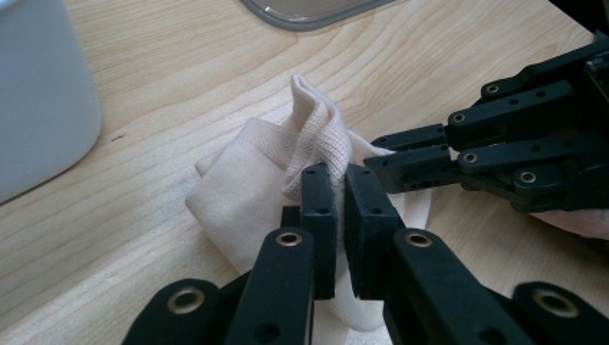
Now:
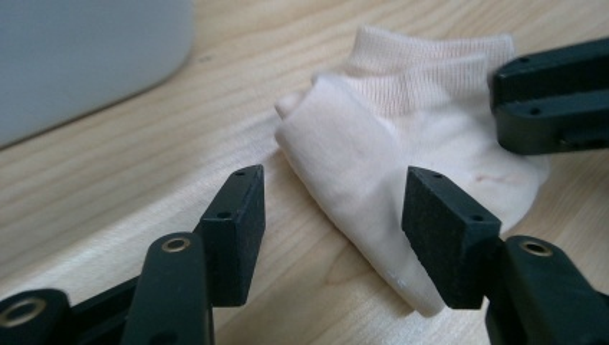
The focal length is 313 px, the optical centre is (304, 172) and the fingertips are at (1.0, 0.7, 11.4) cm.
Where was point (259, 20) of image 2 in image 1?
[173, 92]
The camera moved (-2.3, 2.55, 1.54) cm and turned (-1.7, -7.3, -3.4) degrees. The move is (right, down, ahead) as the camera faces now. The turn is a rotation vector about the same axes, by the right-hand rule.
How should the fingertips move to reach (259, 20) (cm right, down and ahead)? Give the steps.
In image 1: (173, 92)
Lens distortion: small
Corrected for the turn = (173, 92) rotated by (1.7, 7.3, 3.4) degrees = (222, 79)
Disparity in y = 79 - 20 = 59 px
Pixels from centre = 79 - 172 = -93 px
Depth = (focal length * move down - pixels from centre * move ahead) / disparity = (313 * 2.55 - (-93) * 1.54) / 59 = (798.15 - (-143.22)) / 59 = 941.37 / 59 = 16.0 cm
Right of the camera = (x - centre x) * depth / focal length = (259 - 304) * 16.0 / 313 = -2.3 cm
Down from the camera = (y - centre y) * depth / focal length = (20 - 172) * 16.0 / 313 = -7.8 cm
From the fingertips = (right, down, depth) - fingertips = (-2.3, -7.8, 16.0) - (1.0, 0.7, 11.4) = (-3.3, -8.5, 4.6) cm
Between the fingers? no
